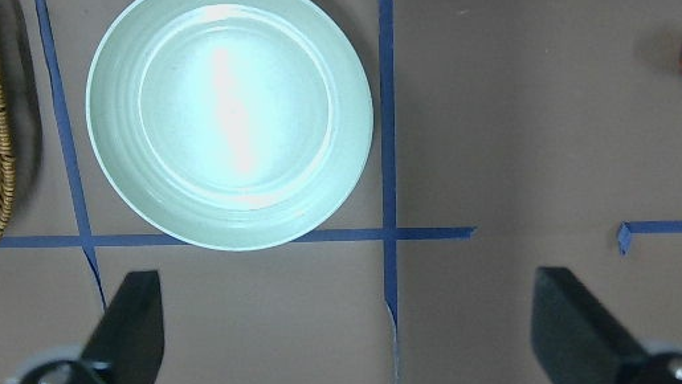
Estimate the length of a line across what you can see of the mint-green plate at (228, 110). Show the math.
Real size: about 19.7 cm
Edges: (85, 111), (372, 111)
Apparent size = 372 - 85 = 287 px
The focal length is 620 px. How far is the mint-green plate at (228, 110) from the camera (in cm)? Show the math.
Distance from the camera = focal length * real size / apparent size = 620 * 19.7 / 287 = 42.6 cm
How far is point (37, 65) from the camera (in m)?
0.446
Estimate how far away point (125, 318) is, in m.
0.120
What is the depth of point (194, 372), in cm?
52.3
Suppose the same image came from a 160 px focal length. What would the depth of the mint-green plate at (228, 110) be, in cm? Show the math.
Distance from the camera = focal length * real size / apparent size = 160 * 19.7 / 287 = 11.0 cm
